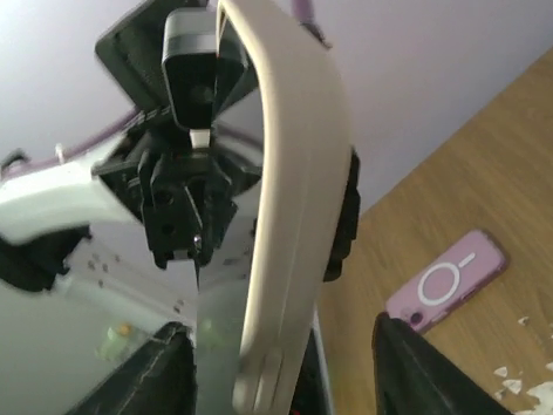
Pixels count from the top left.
checking depth order, pixel (49, 191) or pixel (162, 38) nearer the camera?
Answer:
pixel (162, 38)
checking depth order, pixel (77, 103) or pixel (134, 243) nearer the camera?
Answer:
pixel (77, 103)
checking depth order, pixel (530, 345) or pixel (367, 113) nearer the camera?
Answer:
pixel (530, 345)
how far is pixel (77, 103) from pixel (530, 345) in real life
In m, please. Digits only.
Answer:
0.694
If I'm looking through this camera, how far away is pixel (33, 242) in m? Digits only.
Answer:
0.458
